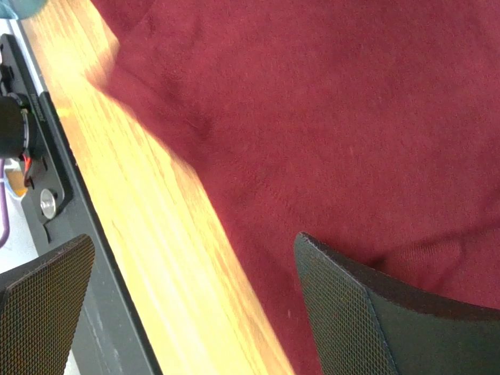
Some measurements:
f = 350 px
**Question:** How far in front of the end effector tip, along its axis, is the black rail near 54,185 in cm? Just the number.
**Answer:** 14.2

**Question:** Relative to the gripper, is the black rail near 54,185 on the left? Reply YES or NO.
**Answer:** YES

